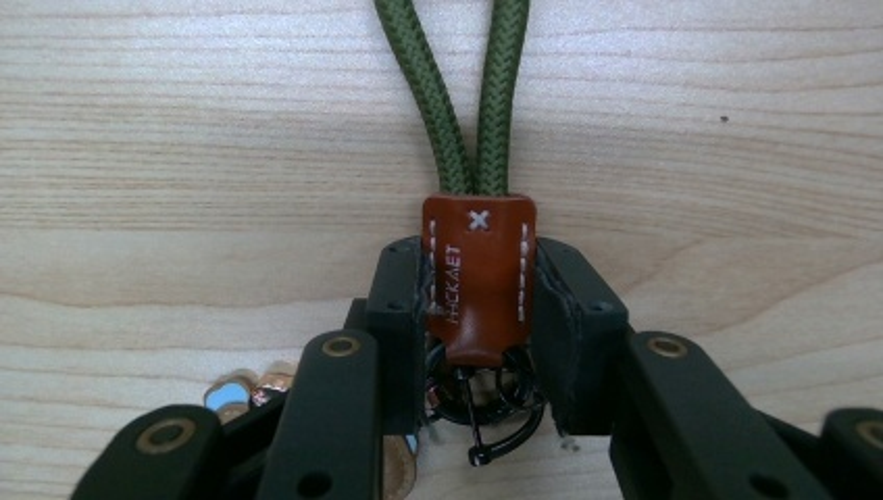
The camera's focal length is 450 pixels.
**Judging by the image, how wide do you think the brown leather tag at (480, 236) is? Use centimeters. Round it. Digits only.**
2

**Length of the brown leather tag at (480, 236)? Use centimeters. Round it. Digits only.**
3

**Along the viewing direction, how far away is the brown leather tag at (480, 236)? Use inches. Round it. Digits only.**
3

